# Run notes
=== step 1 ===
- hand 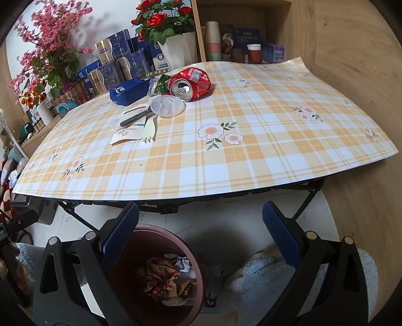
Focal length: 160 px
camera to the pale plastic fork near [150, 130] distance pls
25.5cm
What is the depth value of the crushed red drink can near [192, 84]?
29.0cm
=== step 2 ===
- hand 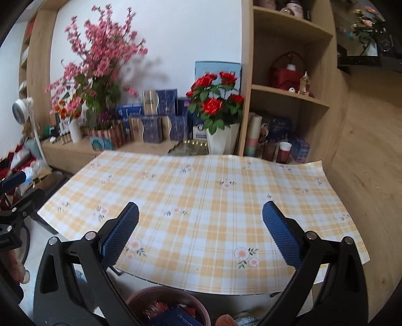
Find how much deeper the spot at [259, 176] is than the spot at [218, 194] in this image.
9.5cm
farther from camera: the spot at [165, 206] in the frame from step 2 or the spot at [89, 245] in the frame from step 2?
the spot at [165, 206] in the frame from step 2
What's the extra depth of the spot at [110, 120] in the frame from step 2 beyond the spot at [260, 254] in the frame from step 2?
67.1cm
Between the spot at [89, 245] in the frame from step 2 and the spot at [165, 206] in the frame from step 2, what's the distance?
41.7cm
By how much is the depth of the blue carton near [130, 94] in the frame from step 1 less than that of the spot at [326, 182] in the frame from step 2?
19.8cm
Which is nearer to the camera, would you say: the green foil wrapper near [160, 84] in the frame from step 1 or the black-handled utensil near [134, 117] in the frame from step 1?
the black-handled utensil
